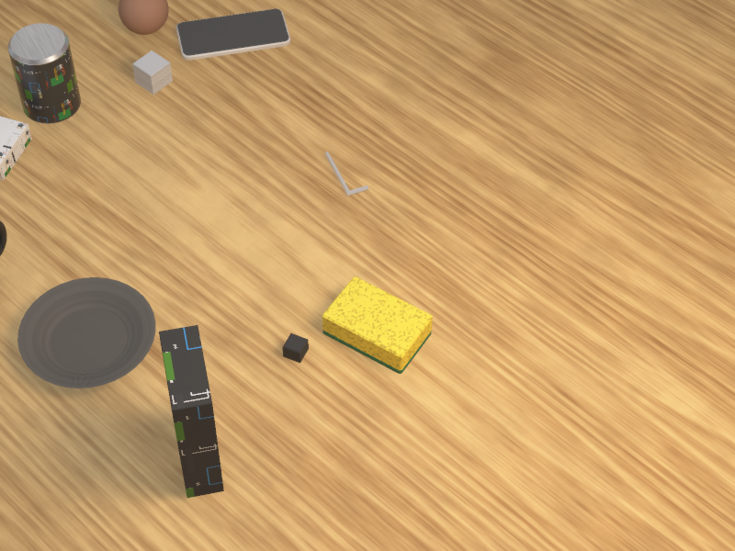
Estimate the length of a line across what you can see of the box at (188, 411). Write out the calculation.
Physical size ≈ 3.7 cm
Opposite edges: (173, 414), (212, 408)
Apparent size = √((212 - 173)² + (414 - 408)²) = 39 px
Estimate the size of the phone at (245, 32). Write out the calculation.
Physical size ≈ 14.6 cm
Opposite edges: (179, 42), (286, 26)
Apparent size = √((286 - 179)² + (42 - 26)²) = 108 px
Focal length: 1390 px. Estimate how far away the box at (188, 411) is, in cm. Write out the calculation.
Depth = focal length × physical size / apparent size = 1390 × 3.7 / 39 = 131.9 cm
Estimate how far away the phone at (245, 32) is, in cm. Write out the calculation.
Depth = focal length × physical size / apparent size = 1390 × 14.6 / 108 = 187.9 cm
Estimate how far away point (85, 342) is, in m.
1.55
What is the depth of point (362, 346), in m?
1.54
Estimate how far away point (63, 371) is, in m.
1.52
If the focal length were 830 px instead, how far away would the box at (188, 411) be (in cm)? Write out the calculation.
Depth = focal length × physical size / apparent size = 830 × 3.7 / 39 = 78.7 cm
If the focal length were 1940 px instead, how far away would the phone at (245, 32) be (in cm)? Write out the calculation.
Depth = focal length × physical size / apparent size = 1940 × 14.6 / 108 = 262.3 cm
